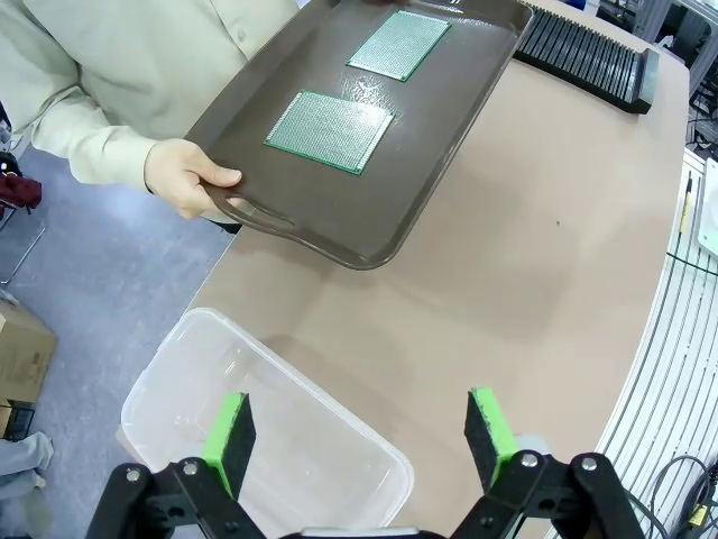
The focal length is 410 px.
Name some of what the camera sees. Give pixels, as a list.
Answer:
- box [259, 450]

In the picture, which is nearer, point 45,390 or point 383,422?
point 383,422

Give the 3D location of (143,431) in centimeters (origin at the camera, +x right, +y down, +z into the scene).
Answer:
(-27.9, 20.2, 44.5)

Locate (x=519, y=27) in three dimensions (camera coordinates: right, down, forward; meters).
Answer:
(0.191, -0.295, 0.394)

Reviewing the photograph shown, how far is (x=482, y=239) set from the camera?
1.776 ft

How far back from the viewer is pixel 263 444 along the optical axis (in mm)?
494

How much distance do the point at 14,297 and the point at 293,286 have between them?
2.176 m

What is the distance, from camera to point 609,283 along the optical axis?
0.498m

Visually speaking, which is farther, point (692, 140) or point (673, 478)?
point (692, 140)

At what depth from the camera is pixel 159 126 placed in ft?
1.645

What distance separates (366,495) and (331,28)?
59.7 centimetres

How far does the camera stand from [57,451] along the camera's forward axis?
1.391 metres

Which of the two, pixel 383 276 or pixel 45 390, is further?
pixel 45 390

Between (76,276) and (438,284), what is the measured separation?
1867 millimetres

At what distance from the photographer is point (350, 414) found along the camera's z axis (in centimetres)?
40.1

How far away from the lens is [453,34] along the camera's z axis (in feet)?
1.354

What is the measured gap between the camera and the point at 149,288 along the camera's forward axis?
5.150ft

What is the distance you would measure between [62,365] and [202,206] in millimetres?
1763
